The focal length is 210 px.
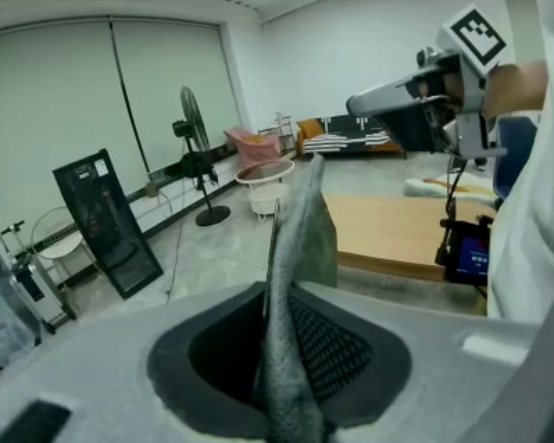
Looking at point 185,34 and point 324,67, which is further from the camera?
point 324,67

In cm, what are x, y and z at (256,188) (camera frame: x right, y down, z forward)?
(-24.0, -38.0, 237.7)

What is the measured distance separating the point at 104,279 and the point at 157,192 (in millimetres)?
1126

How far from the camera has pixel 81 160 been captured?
3.245ft

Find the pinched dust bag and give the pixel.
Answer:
[282,335]

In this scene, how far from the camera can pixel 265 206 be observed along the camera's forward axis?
203.8 cm

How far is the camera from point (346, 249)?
0.841 meters

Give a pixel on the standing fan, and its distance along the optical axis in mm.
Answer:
(192, 128), 1864 mm

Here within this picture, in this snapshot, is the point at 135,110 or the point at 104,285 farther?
the point at 135,110

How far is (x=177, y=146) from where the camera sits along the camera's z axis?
8.172 ft

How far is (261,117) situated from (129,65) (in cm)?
221.2

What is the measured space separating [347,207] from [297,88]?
323.5cm

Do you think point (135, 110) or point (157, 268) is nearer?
point (157, 268)

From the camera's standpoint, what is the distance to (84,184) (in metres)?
1.036

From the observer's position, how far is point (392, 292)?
43.50 inches

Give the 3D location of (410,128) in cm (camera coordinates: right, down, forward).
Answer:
(16.9, -11.0, 22.0)

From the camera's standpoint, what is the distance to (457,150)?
0.179m

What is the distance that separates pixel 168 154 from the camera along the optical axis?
2424mm

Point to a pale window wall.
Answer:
[64, 107]

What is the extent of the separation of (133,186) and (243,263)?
1.675m

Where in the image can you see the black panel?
[106, 217]
